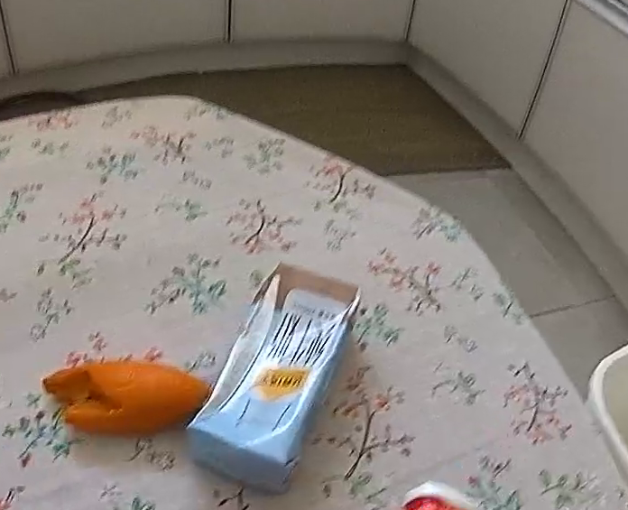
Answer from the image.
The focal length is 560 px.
How far off is the surface at (189, 115) from the surface at (230, 84)? No need to be exact. Answer: 627 mm
Depth of the surface at (230, 84) from the viewer? No need to be exact. Answer: 1061 mm
Tell me if the surface at (161, 345) is nearer to the camera than 100 mm. Answer: No
Which would the camera see as farther away: the surface at (18, 156) or the surface at (189, 115)? Answer: The surface at (189, 115)
How much more remote from the camera is the surface at (550, 75) than the surface at (39, 224)? No need to be exact. Answer: 492 mm
From the viewpoint of this shot, is the surface at (262, 505) under 180 mm away? Answer: No
What's the distance between the surface at (262, 505) and the surface at (39, 224)? No need to be exact. Answer: 238 mm
